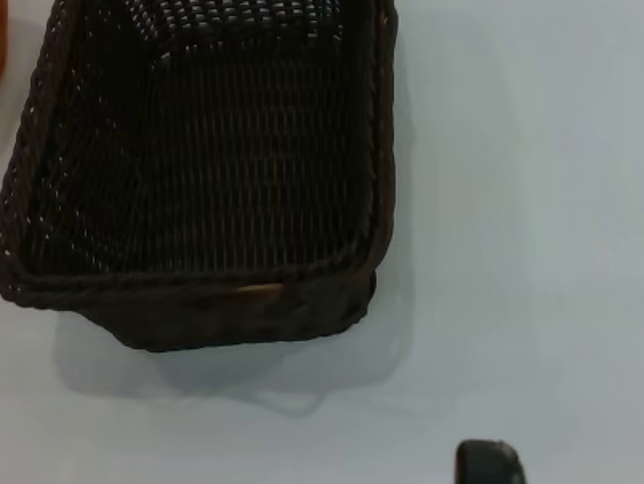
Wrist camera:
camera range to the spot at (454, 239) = 56.7 centimetres
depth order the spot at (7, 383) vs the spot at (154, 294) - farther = the spot at (7, 383)
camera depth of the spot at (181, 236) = 57.7 centimetres
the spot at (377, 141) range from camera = 47.2 centimetres
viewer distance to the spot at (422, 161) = 60.2 centimetres
